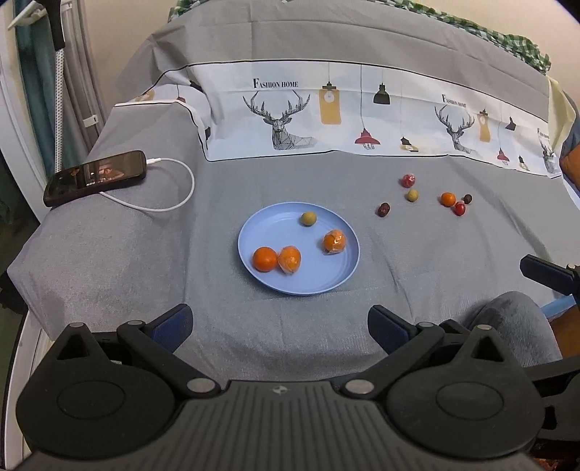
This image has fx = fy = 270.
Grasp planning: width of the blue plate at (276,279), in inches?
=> 7.9
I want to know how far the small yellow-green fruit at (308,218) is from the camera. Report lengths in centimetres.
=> 48.5
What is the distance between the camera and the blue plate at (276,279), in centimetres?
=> 41.5
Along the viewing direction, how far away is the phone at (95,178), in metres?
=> 0.305
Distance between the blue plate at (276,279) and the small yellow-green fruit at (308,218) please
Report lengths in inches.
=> 5.3
